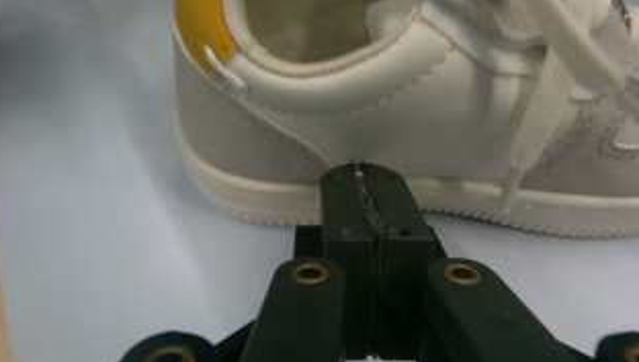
1. Say whether point (609,309) is located less than 5 centimetres from the camera that shot this.
nope
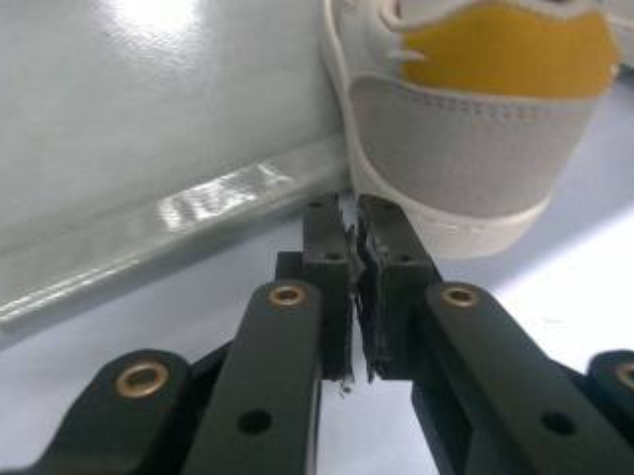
2. Say whether point (117,192) is located less than 6 centimetres from the camera that shot this.
nope
